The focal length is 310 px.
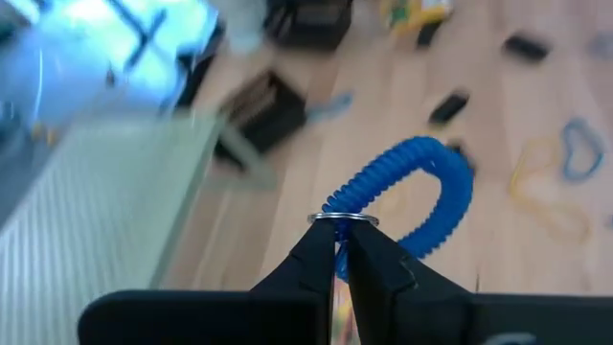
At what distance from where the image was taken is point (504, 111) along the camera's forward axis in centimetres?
39.0

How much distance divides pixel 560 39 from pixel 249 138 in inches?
18.00

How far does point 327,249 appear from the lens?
7.7 cm

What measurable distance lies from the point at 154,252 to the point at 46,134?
2940 millimetres

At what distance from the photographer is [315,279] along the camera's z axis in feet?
0.20

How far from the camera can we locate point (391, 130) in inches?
16.92

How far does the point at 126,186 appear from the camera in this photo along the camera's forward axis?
0.31m

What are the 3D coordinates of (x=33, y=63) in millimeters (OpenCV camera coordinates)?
(-2883, -1165, 3203)

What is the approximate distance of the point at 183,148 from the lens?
31.1 cm

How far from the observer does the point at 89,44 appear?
3018 millimetres

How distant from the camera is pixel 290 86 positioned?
18.62 inches

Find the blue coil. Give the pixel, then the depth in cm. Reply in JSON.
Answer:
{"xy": [413, 187], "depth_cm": 37.9}

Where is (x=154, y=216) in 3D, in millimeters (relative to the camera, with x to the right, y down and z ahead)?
(-138, 36, 276)

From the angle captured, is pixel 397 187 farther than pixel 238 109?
No

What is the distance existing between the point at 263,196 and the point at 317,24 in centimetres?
33.0

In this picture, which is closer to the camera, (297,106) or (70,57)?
(297,106)

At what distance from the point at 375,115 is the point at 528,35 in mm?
242

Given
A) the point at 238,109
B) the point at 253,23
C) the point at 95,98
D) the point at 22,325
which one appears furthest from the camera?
the point at 95,98
